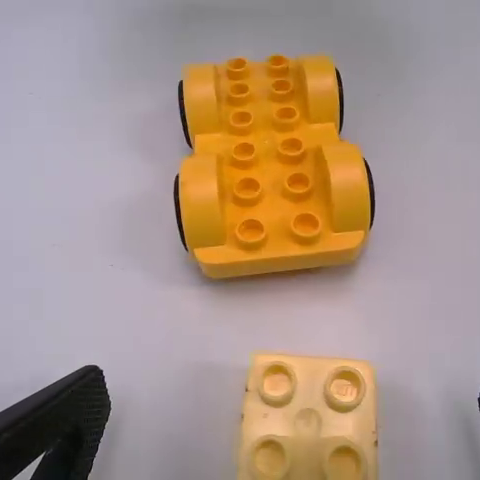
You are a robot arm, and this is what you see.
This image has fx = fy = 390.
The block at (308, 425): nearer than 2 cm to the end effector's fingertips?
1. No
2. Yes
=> 2
